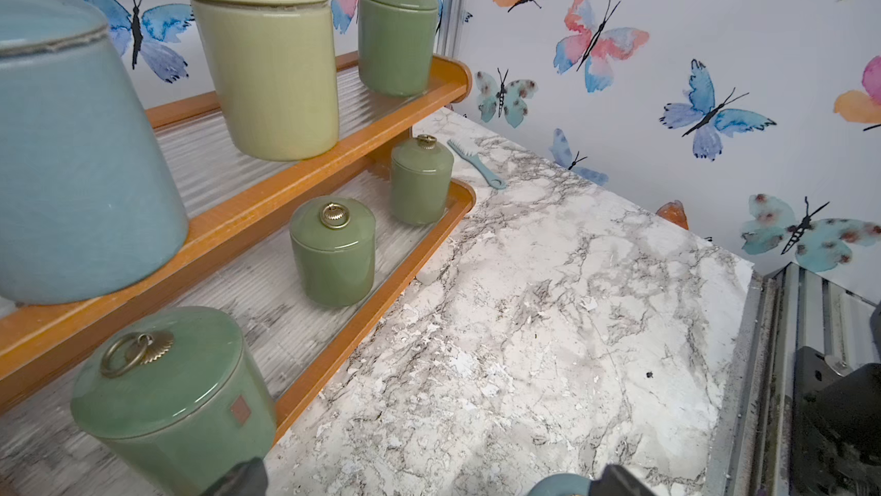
(1) need the TCP aimed at the blue-grey canister at column 54, row 206, camera frame up or down?
Solution: up
(2) how much left or right till im lined up with the blue-grey canister at column 54, row 206
(in centimeters)
Solution: 12.7 cm left
(3) Please say whether the sage canister at column 260, row 10 lies to the right of the robot's hand. (yes/no)
Solution: no
(4) What distance is the sage canister at column 260, row 10 from the camera at, in centimeters?
Solution: 18.6 cm
(5) How far must I push the gripper forward so the fingertips line up with the blue-grey canister at column 54, row 206, in centimeters?
Solution: 5.5 cm
(6) In image space from the wrist cam, does the gripper go up or down toward the sage canister at column 260, row 10?
Solution: up
